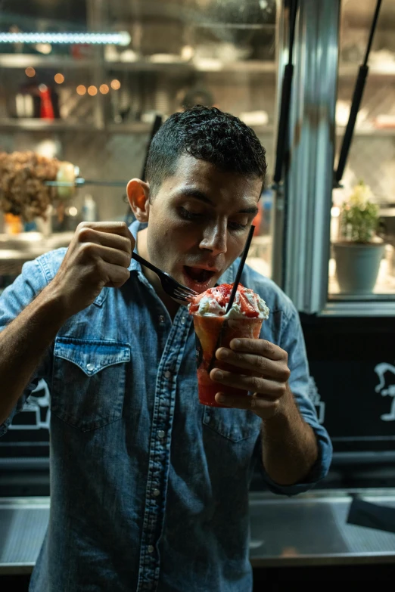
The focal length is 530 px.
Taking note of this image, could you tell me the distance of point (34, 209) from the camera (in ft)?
9.72

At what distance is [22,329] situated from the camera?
1.15m

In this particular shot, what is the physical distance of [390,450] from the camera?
8.54 feet

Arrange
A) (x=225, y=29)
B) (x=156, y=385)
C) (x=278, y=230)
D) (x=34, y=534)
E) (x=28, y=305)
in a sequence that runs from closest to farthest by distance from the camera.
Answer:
(x=28, y=305), (x=156, y=385), (x=34, y=534), (x=278, y=230), (x=225, y=29)

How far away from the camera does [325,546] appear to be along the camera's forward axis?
2143mm

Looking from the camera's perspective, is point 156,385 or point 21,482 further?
point 21,482

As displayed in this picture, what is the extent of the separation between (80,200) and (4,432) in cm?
362

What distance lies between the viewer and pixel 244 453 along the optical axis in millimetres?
1449

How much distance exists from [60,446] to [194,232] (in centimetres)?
66

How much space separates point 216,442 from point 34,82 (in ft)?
13.7

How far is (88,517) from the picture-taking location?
4.51 feet

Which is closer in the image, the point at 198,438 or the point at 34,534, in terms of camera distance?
the point at 198,438

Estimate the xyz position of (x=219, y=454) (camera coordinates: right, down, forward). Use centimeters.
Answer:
(6, 43, 143)

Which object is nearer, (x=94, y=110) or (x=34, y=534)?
(x=34, y=534)

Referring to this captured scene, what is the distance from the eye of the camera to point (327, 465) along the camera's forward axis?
144 centimetres

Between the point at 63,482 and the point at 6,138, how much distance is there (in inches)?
162

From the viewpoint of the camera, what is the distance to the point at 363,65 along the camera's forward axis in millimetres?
2152

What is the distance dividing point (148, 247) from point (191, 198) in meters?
0.19

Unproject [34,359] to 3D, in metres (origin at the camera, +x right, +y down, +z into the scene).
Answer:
(-0.36, 0.14, 1.18)

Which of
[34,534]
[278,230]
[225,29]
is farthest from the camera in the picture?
[225,29]

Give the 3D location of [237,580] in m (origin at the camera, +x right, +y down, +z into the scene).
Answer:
(0.11, 0.80, 1.49)

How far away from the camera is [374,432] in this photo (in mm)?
2588

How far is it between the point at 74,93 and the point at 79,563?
13.8 ft
